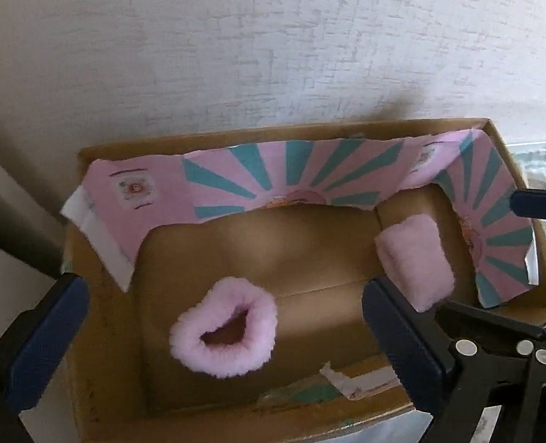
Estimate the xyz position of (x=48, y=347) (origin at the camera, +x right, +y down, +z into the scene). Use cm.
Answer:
(-5.7, 3.4, 6.5)

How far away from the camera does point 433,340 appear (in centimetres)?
7.3

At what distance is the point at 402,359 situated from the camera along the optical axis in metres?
0.079

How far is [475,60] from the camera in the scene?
222 millimetres

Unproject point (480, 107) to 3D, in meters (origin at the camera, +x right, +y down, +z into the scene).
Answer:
(0.219, -0.112, 0.273)

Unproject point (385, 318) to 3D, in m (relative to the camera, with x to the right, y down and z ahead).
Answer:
(0.035, 0.029, 0.093)

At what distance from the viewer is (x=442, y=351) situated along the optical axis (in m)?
0.068

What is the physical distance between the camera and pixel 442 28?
7.66 inches

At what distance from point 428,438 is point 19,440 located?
74 mm

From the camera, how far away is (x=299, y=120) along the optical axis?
0.831 ft

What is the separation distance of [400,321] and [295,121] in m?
0.201

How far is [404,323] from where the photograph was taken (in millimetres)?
81

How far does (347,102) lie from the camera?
24.5cm

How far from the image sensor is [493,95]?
26.0cm
